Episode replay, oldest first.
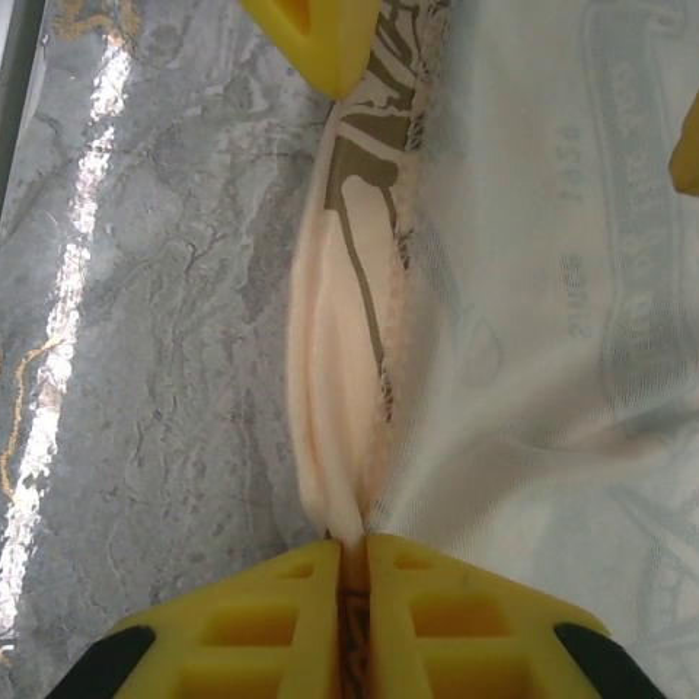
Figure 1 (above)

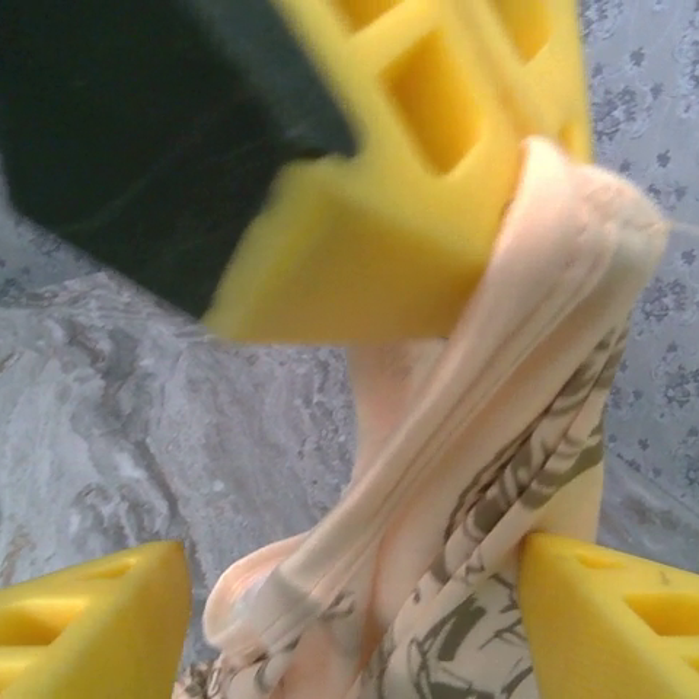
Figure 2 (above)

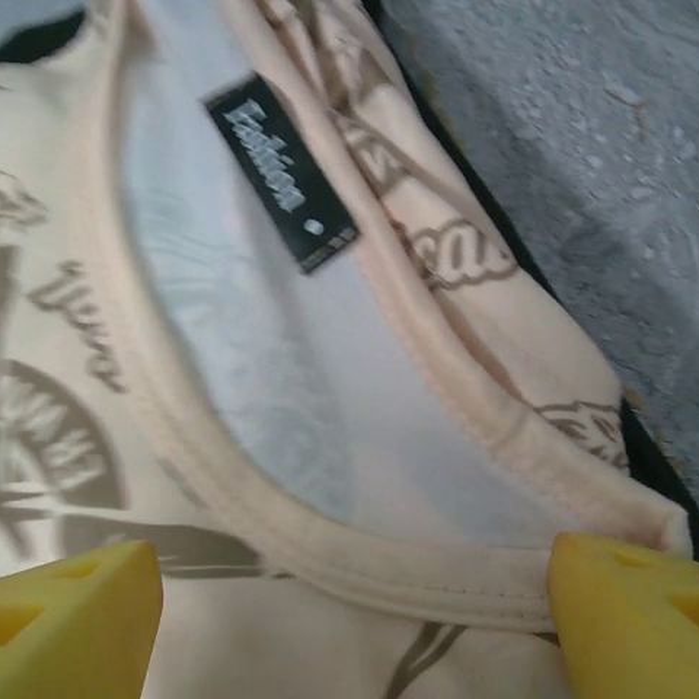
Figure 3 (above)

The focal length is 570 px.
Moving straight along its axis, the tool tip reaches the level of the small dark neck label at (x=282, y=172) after 5.8 cm.
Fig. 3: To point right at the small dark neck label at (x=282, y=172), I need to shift 1.5 cm to the left and 5.4 cm up.
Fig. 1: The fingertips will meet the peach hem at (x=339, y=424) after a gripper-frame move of 0.3 cm to the left, 1.3 cm up and 2.3 cm forward.
